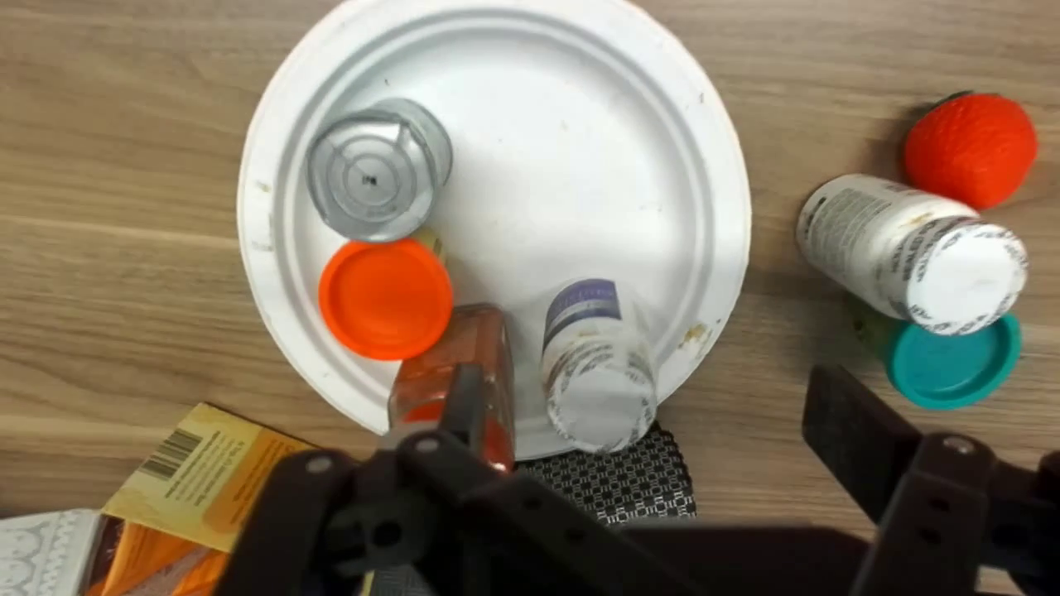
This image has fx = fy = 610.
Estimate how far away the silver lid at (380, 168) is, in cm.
19.9
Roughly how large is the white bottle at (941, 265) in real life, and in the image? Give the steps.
Actual size ~ 8.7 cm
Edge pixels: (801, 213), (1018, 294)
Size in pixels = sqrt((1018 - 801)**2 + (294 - 213)**2) = 232 px
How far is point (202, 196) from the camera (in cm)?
27.2
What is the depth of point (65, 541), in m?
0.236
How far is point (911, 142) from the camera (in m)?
0.252
